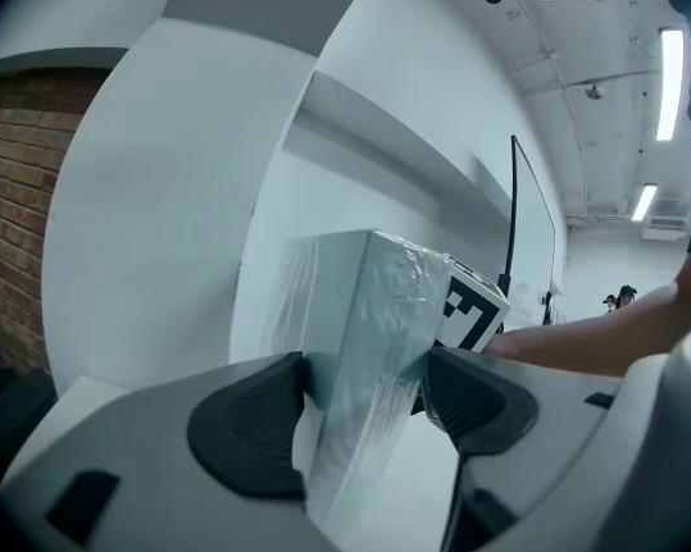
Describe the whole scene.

A gripper with dark ridged pads is around a white box wrapped in clear plastic, and a black-and-white marker pattern is visible beside it. A person's bare arm reaches in from the right. Behind are white walls, a section of brick on the left, a dark-framed panel on the wall, and people in dark caps farther back under bright ceiling lights.

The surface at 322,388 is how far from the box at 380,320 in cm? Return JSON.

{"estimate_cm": 3.9}

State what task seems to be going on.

Gripping a plastic-wrapped white box

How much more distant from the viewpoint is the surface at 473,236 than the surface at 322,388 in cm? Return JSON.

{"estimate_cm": 79.2}

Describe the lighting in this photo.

Cool, fairly even indoor light

